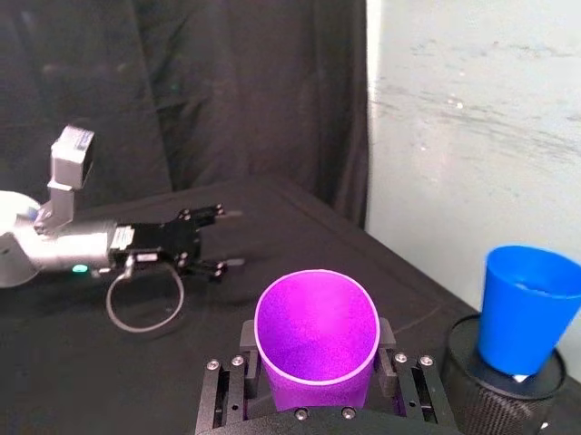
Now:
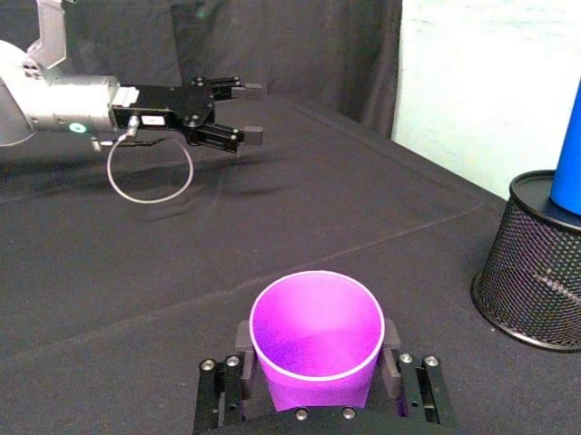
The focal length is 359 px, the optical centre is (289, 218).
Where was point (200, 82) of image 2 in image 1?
[187, 215]
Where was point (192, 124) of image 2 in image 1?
[181, 263]
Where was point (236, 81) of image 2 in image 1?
[219, 209]
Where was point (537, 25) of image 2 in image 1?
[482, 123]
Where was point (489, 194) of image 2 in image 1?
[447, 293]
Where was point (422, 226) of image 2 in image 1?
hidden
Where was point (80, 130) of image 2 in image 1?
[81, 270]
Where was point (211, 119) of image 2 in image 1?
[197, 253]
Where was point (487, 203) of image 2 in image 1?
[443, 305]
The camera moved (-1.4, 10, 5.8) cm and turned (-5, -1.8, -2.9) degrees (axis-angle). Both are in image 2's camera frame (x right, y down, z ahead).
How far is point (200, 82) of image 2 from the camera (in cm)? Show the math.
Same point in image 1: (187, 215)
Lens distortion: small
Corrected for the turn = (187, 215) rotated by (5, 1.8, 2.9) degrees = (200, 179)
Disparity in y = 179 - 82 = 97 px
Pixels from centre = 179 - 218 = -39 px
Depth = (focal length * move down - pixels from centre * move ahead) / disparity = (359 * 10 - (-39) * 5.8) / 97 = (3590 - (-226.2)) / 97 = 3816.2 / 97 = 39.3 cm
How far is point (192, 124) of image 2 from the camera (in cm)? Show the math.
Same point in image 1: (181, 263)
Lens distortion: small
Corrected for the turn = (181, 263) rotated by (5, 1.8, 2.9) degrees = (193, 226)
Disparity in y = 226 - 124 = 102 px
Pixels from centre = 226 - 218 = 8 px
Depth = (focal length * move down - pixels from centre * move ahead) / disparity = (359 * 10 - 8 * 5.8) / 102 = (3590 - 46.4) / 102 = 3543.6 / 102 = 34.7 cm
